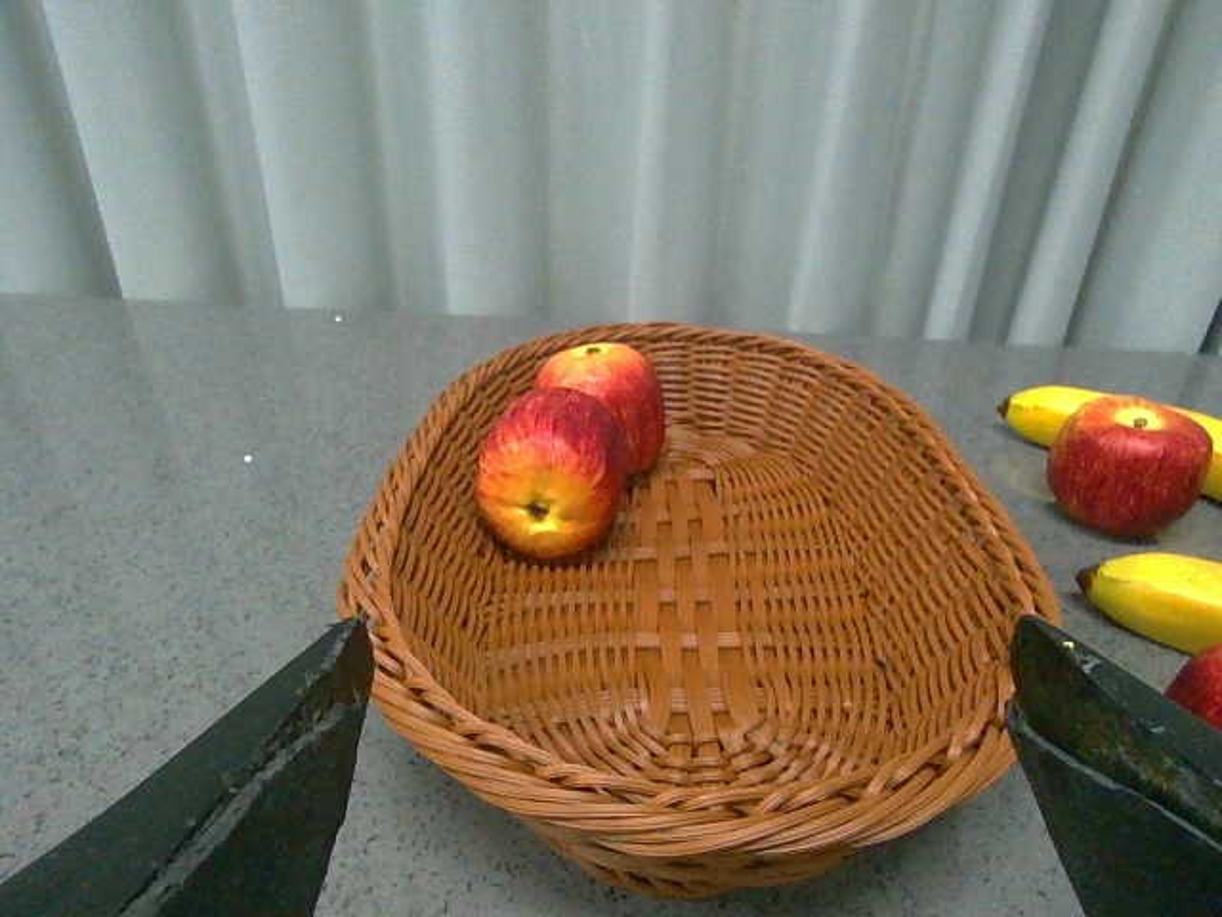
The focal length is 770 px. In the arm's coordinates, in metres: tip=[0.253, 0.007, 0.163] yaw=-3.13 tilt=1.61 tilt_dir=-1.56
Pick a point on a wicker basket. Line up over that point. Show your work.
Wicker basket: pixel (728, 698)
Where the gripper would land: below the picture
Offset right in the picture ≈ 0.038 m
Offset up in the picture ≈ 0.125 m
Picture right, in the arm's axes = (cos(yaw), sin(yaw)) = (cos(-3.13), sin(-3.13)) = (-1.000, -0.012)
Picture up, in the arm's axes = (-sin(yaw), cos(yaw)) = (0.012, -1.000)
Move = offset right × picture right + offset up × picture up = 0.038 × (-1.000, -0.012) + 0.125 × (0.012, -1.000) = (-0.036, -0.125) m
Goal = tip + move = (0.253, 0.007) + (-0.036, -0.125) = (0.217, -0.118) m
Length of the move = √((-0.036)² + (-0.125)²) = 0.130 m
Lined up before moving (within 0.02 m)? 0.130 ≥ 0.02, so no
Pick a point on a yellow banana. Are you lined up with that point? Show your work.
Yellow banana: pixel (1165, 597)
Where the gripper would land: below the picture
Offset right in the picture ≈ 0.231 m
Offset up in the picture ≈ 0.177 m
Picture right, in the arm's axes = (cos(yaw), sin(yaw)) = (cos(-3.13), sin(-3.13)) = (-1.000, -0.012)
Picture up, in the arm's axes = (-sin(yaw), cos(yaw)) = (0.012, -1.000)
Move = offset right × picture right + offset up × picture up = 0.231 × (-1.000, -0.012) + 0.177 × (0.012, -1.000) = (-0.229, -0.180) m
Goal = tip + move = (0.253, 0.007) + (-0.229, -0.180) = (0.024, -0.173) m
Length of the move = √((-0.229)² + (-0.180)²) = 0.291 m
Lined up (within 0.02 m)? 0.291 ≥ 0.02, so no
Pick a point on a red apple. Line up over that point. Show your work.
Red apple: pixel (604, 371)
Where the gripper would land: below the picture
Offset right in the picture ≈ -0.009 m
Offset up in the picture ≈ 0.272 m
Picture right, in the arm's axes = (cos(yaw), sin(yaw)) = (cos(-3.13), sin(-3.13)) = (-1.000, -0.012)
Picture up, in the arm's axes = (-sin(yaw), cos(yaw)) = (0.012, -1.000)
Move = offset right × picture right + offset up × picture up = -0.009 × (-1.000, -0.012) + 0.272 × (0.012, -1.000) = (0.012, -0.272) m
Goal = tip + move = (0.253, 0.007) + (0.012, -0.272) = (0.265, -0.265) m
Length of the move = √(0.012² + (-0.272)²) = 0.272 m
Lined up before moving (within 0.02 m)? 0.272 ≥ 0.02, so no
